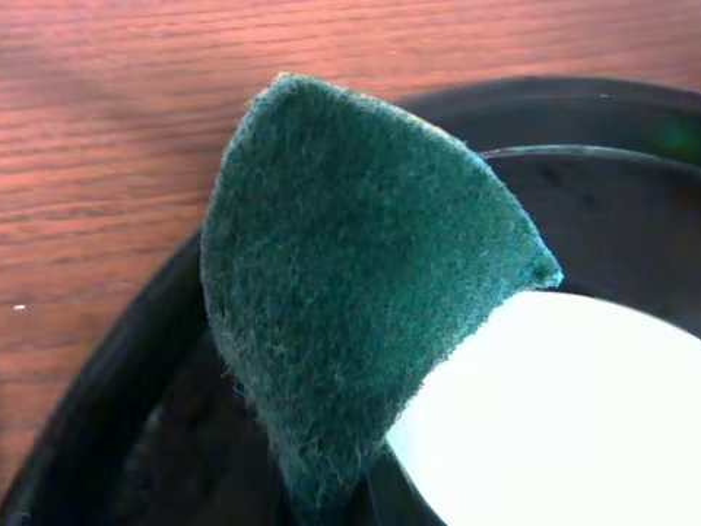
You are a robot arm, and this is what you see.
**Give an estimate of the distance between point (262, 478) and point (43, 351).
Options: 9 cm | 4 cm | 18 cm**
9 cm

**When you look at this photo, can you tell me which of the two, point (665, 173) or point (415, 193), is positioned farther away from the camera that took it?
Options: point (415, 193) | point (665, 173)**
point (665, 173)

**the depth at point (262, 478)?
Options: 6 cm | 13 cm | 18 cm | 9 cm**
6 cm

**From the camera, how far is point (561, 129)?
Options: 28 cm | 17 cm**
17 cm

**Q: distance between point (272, 460) and point (561, 129)?
Options: 11 cm | 15 cm**
15 cm

